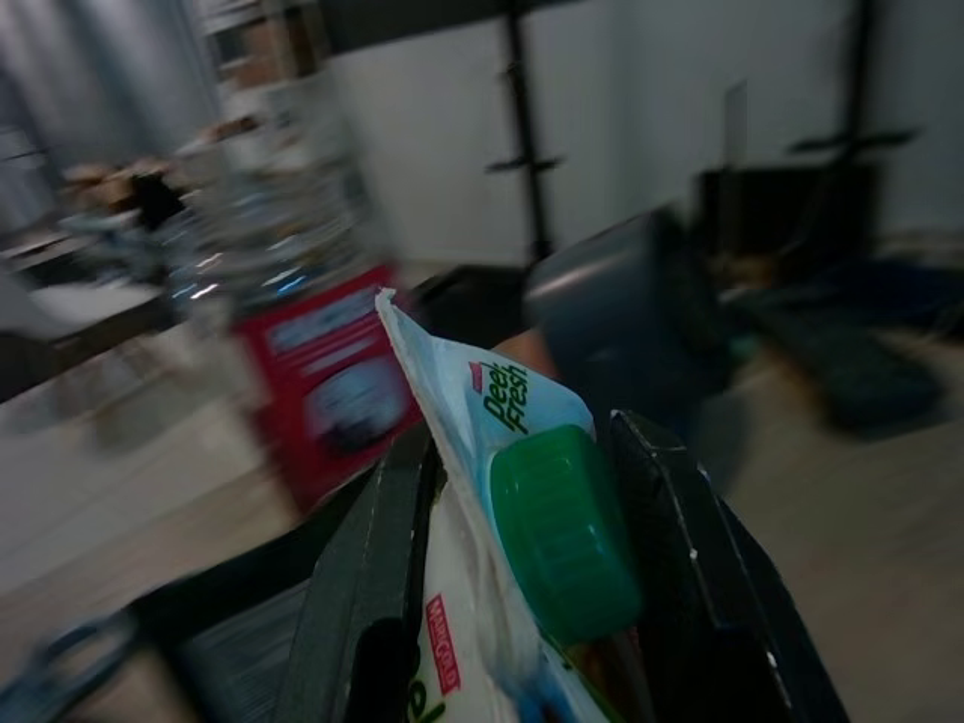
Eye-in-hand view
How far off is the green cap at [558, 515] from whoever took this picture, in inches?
3 in
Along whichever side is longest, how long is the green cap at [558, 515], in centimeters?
3 cm
